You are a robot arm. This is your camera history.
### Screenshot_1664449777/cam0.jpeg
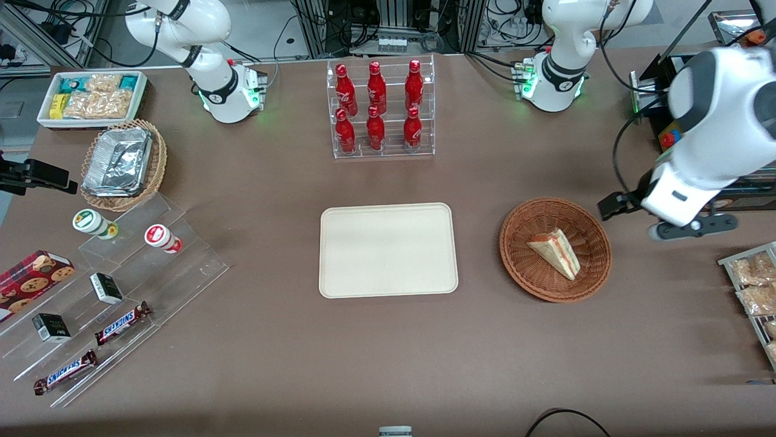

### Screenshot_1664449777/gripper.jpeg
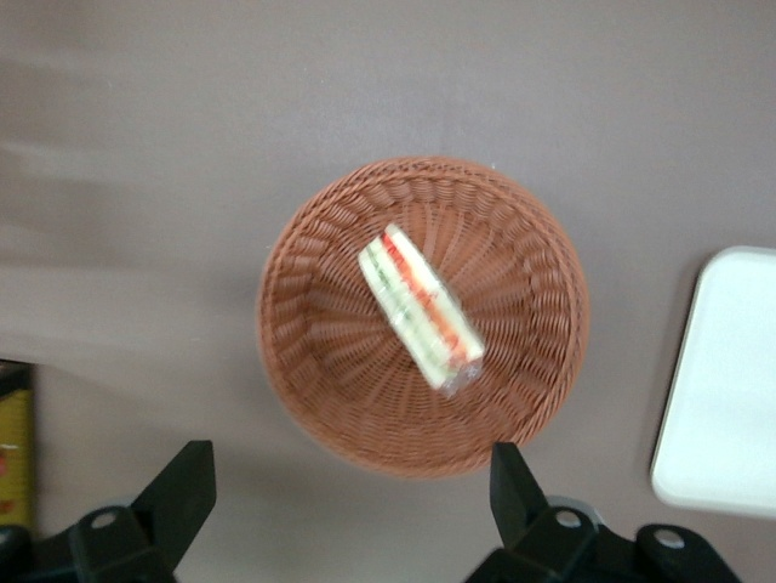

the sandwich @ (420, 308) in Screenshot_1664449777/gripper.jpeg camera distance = 369 millimetres
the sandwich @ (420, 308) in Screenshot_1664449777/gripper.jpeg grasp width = 52 millimetres
